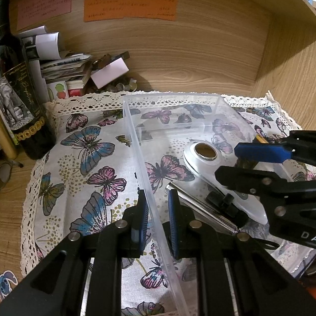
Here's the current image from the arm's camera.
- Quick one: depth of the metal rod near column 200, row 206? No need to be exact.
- 0.17 meters
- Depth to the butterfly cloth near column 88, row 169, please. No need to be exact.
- 0.20 meters
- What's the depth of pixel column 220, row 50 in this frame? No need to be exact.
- 0.33 meters
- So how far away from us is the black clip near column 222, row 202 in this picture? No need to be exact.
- 0.16 meters
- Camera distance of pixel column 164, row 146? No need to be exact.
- 0.24 meters
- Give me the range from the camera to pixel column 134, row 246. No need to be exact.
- 0.07 meters
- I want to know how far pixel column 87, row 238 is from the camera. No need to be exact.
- 0.07 meters
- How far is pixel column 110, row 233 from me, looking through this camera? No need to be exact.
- 0.07 meters
